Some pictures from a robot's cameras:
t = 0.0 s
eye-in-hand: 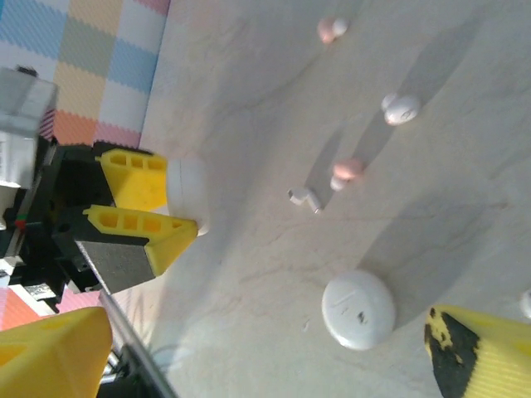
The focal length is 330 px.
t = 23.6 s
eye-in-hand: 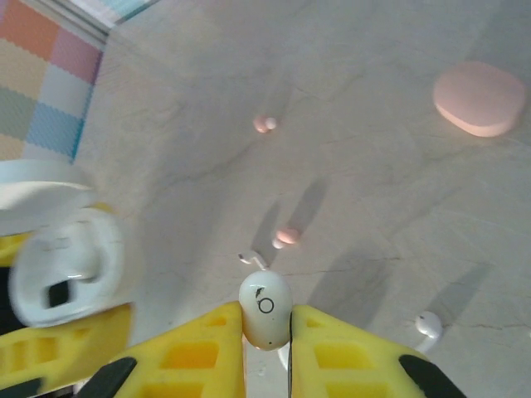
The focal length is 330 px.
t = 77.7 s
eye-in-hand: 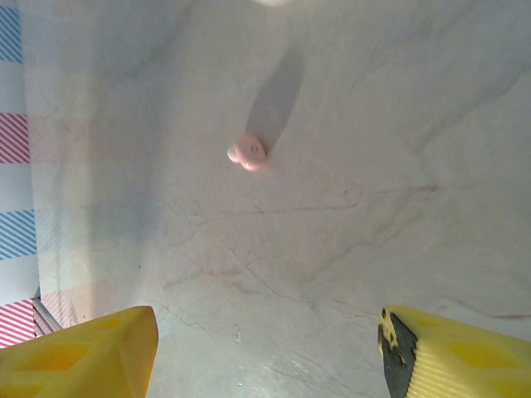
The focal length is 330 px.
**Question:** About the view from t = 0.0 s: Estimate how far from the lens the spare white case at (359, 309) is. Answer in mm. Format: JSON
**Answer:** {"estimate_mm": 200}

